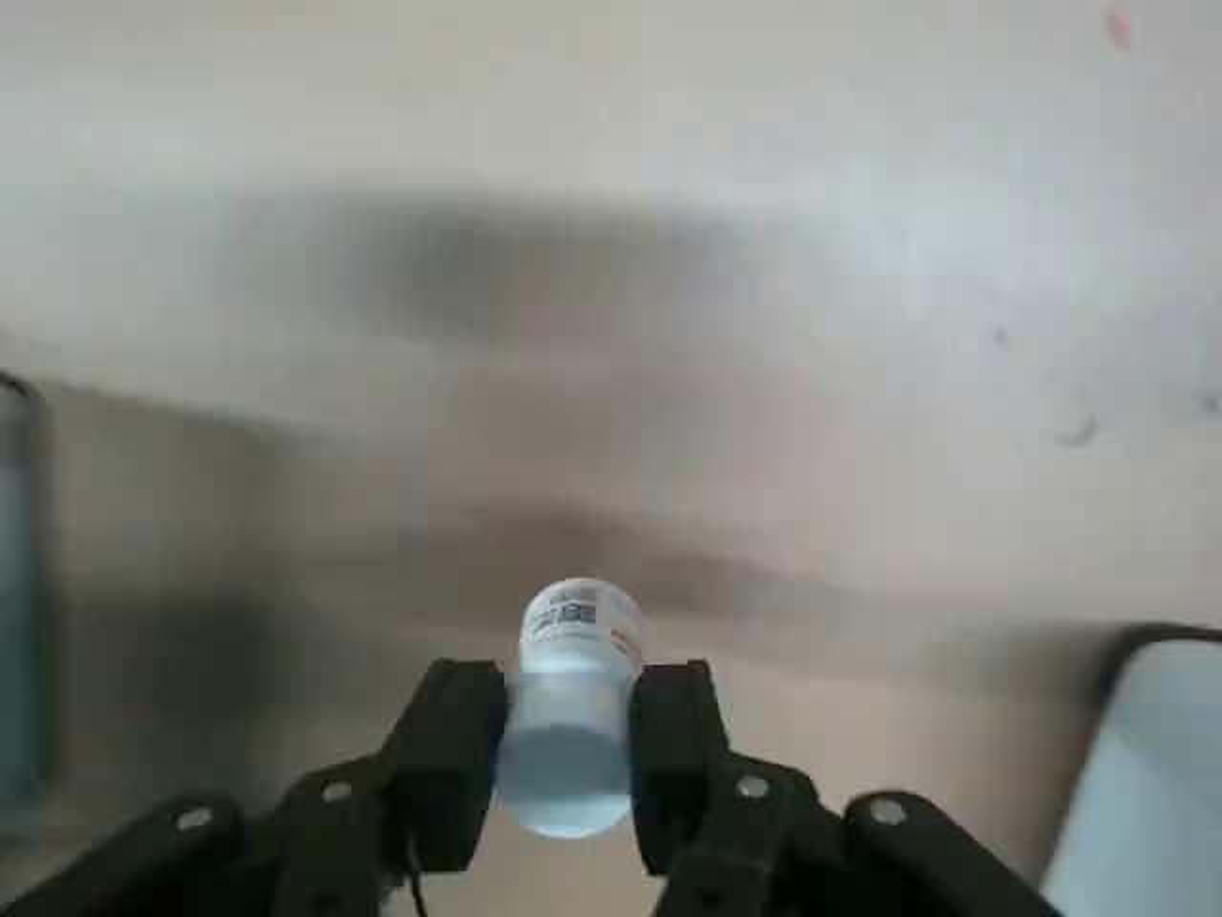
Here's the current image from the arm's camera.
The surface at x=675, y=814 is 11 centimeters above the work surface.
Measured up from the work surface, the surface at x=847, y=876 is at 12 centimeters.
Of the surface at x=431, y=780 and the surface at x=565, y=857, the surface at x=565, y=857 is lower.
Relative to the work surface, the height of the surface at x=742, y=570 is 0 centimeters.
